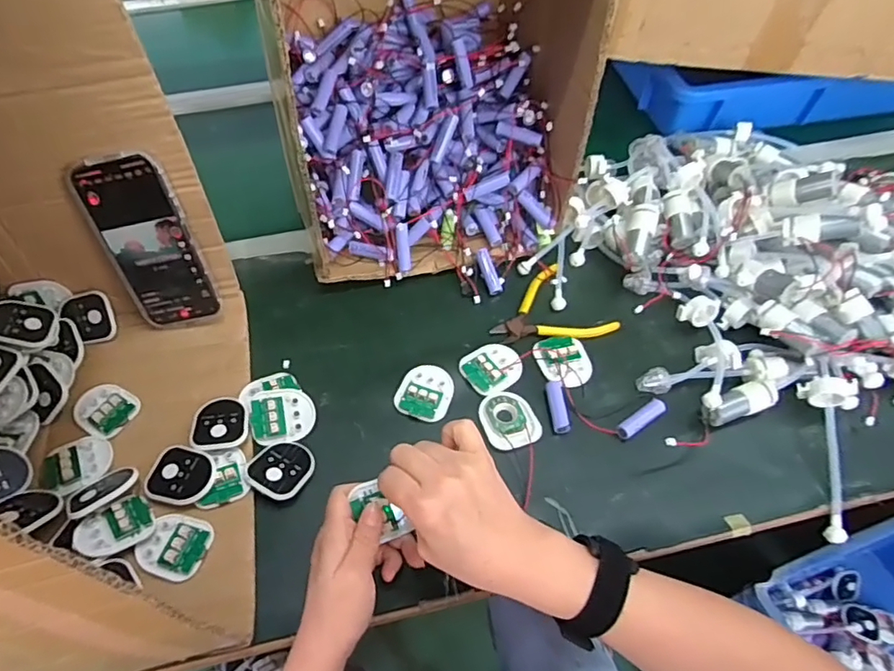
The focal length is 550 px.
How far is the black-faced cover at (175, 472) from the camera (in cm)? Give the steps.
Opposite edges: (146, 478), (215, 477)
True span parallel to the image plane ≈ 5.9 cm
Span in the image = √((215 − 146)² + (478 − 477)²) = 69 px
Distance = focal length × true span ÷ span in the image = 550 × 5.9 ÷ 69 = 47.0 cm
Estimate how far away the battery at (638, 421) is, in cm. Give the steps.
Opposite edges: (618, 436), (664, 402)
True span parallel to the image plane ≈ 5.2 cm
Span in the image = √((664 − 618)² + (436 − 402)²) = 57 px
Distance = focal length × true span ÷ span in the image = 550 × 5.2 ÷ 57 = 50.2 cm
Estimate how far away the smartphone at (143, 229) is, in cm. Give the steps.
Opposite edges: (104, 156), (194, 321)
True span parallel to the image plane ≈ 17.6 cm
Span in the image = √((194 − 104)² + (321 − 156)²) = 188 px
Distance = focal length × true span ÷ span in the image = 550 × 17.6 ÷ 188 = 51.5 cm
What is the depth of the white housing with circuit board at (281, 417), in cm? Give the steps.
Opposite edges: (248, 416), (317, 416)
True span parallel to the image plane ≈ 6.4 cm
Span in the image = 317 − 248 = 69 px
Distance = focal length × true span ÷ span in the image = 550 × 6.4 ÷ 69 = 51.0 cm
